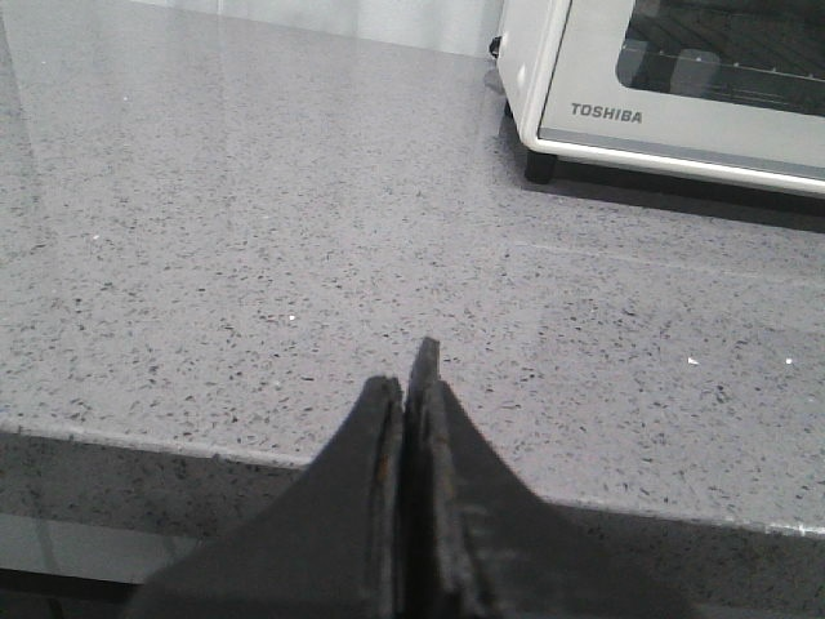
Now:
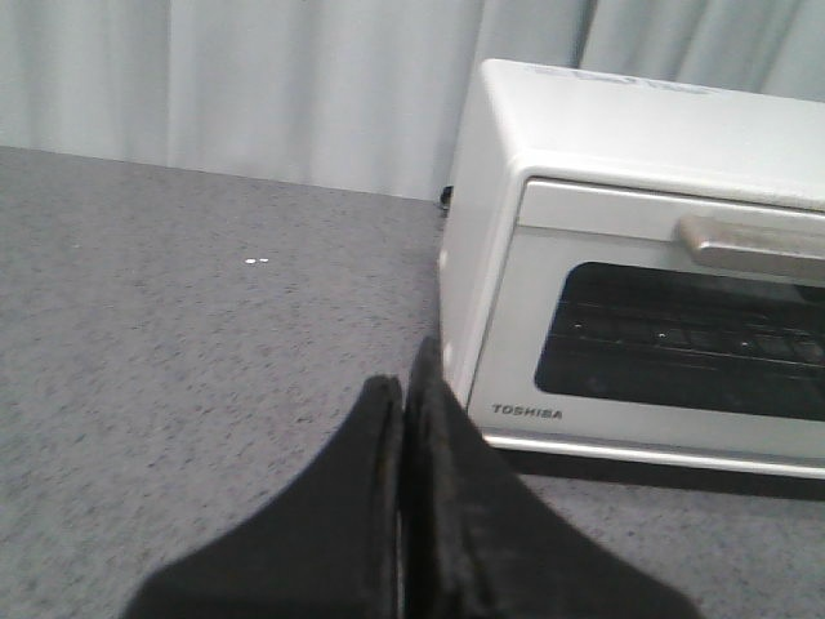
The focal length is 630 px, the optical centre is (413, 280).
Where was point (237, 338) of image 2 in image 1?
[297, 106]
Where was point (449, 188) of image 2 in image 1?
[497, 38]
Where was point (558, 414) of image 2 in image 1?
[638, 116]
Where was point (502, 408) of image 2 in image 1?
[580, 107]
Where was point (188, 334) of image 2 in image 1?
[249, 100]
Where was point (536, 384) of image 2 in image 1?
[617, 79]
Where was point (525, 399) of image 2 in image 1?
[605, 97]
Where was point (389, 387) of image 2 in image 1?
on the gripper
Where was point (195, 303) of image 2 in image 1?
[253, 85]
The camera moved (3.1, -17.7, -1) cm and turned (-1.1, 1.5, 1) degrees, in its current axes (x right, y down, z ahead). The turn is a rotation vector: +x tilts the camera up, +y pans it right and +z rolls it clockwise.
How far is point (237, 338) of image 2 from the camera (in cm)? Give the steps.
Same point in image 1: (297, 106)
Lens distortion: small
With the camera's turn undone = (297, 106) rotated by (1.1, -1.5, -1) degrees = (276, 94)
Disparity in y = 94 - 338 = -244 px
Pixels from centre = 94 - 280 = -186 px
Depth = (focal length * move down - pixels from centre * move ahead) / disparity = (630 * (-17.7) - (-186) * (-1)) / (-244) = (-11151 - 186) / (-244) = -11337 / (-244) = 46.5 cm
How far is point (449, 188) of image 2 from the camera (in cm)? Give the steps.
Same point in image 1: (497, 38)
Lens distortion: small
With the camera's turn undone = (497, 38) rotated by (1.1, -1.5, -1) degrees = (476, 23)
Disparity in y = 23 - 188 = -165 px
Pixels from centre = 23 - 280 = -257 px
Depth = (focal length * move down - pixels from centre * move ahead) / disparity = (630 * (-17.7) - (-257) * (-1)) / (-165) = (-11151 - 257) / (-165) = -11408 / (-165) = 69.1 cm
